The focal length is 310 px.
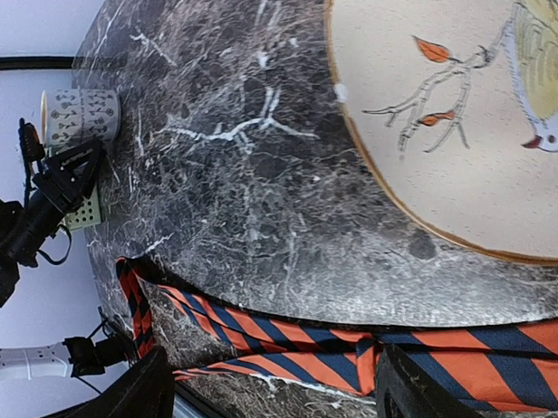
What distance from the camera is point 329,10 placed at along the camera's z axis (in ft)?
0.463

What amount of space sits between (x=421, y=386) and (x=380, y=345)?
0.119 metres

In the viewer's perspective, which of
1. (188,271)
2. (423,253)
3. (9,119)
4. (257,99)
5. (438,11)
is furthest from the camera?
(9,119)

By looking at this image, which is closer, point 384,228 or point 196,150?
point 384,228

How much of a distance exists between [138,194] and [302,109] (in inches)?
11.67

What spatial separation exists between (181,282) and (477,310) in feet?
1.013

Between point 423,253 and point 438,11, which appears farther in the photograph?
point 423,253

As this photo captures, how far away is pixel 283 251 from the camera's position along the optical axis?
229 millimetres

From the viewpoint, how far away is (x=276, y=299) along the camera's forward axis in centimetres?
24.3

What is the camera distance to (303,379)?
22.1cm

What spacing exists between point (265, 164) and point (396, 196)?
0.373 ft

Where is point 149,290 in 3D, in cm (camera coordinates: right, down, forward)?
(-19.8, 12.6, 43.5)

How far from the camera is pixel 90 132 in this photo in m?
0.383

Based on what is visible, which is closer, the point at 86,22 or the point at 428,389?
the point at 428,389

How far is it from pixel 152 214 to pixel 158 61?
19.3 centimetres

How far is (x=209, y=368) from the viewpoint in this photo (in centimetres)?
31.6

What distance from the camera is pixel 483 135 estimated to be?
118mm

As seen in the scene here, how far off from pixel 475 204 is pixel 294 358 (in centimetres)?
16.8

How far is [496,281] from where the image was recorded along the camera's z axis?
130mm

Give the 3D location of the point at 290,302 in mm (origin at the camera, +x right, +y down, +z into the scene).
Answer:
(9, 72, 232)

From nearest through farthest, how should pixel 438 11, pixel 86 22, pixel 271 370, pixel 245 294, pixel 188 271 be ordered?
pixel 438 11 < pixel 271 370 < pixel 245 294 < pixel 188 271 < pixel 86 22

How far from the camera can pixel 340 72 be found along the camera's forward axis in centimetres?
14.6

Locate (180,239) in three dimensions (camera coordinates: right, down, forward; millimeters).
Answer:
(-109, 34, 333)
